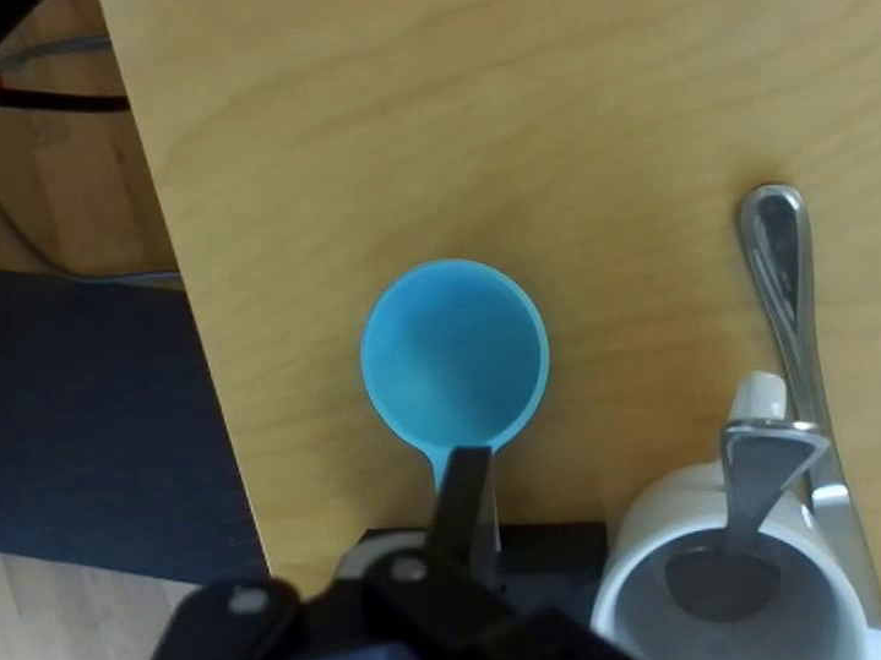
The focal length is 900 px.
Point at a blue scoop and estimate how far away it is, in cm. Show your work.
Position in the image: (455, 354)
Opposite edges: (393, 283), (518, 433)
Size in pixels = √((518 - 393)² + (433 - 283)²) = 195 px
Actual size ≈ 7.4 cm
Depth = focal length × actual size / size in pixels = 900 × 7.4 / 195 = 34.2 cm
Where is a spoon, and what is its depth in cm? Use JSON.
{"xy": [756, 476], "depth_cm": 22.1}
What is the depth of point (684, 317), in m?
0.356
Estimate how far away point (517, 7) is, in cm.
34.7
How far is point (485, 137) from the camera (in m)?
0.357
